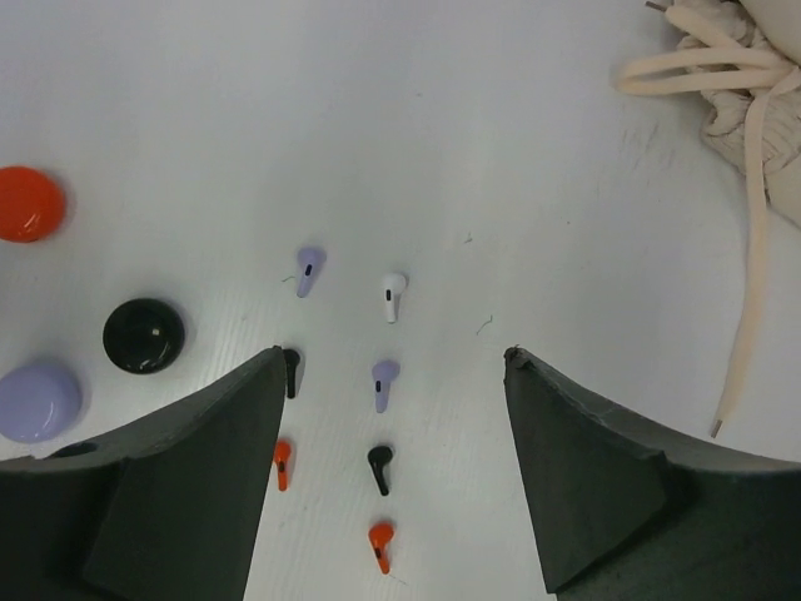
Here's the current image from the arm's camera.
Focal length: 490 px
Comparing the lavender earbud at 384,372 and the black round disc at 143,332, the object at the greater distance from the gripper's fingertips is the black round disc.
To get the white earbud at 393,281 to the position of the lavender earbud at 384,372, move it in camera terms 1 centimetre to the left, 6 centimetres down and 1 centimetre back.
